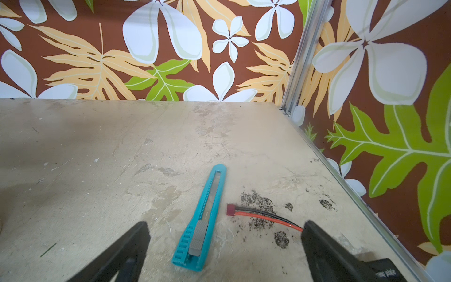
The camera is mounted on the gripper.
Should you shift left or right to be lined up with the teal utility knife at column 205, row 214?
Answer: Pretty sure it's left.
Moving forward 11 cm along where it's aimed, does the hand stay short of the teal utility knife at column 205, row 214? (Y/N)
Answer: N.
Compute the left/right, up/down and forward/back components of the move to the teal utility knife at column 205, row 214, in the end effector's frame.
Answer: Shift 2.6 cm left, 8.4 cm down and 8.1 cm forward.
